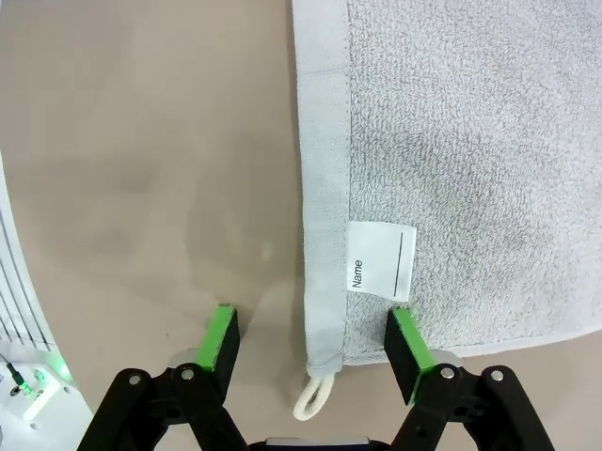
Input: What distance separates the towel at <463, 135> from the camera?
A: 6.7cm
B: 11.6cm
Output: B: 11.6cm
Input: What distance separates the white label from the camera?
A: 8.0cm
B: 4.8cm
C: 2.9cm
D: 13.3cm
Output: D: 13.3cm
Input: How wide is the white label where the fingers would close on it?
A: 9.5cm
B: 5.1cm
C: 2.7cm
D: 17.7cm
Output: C: 2.7cm
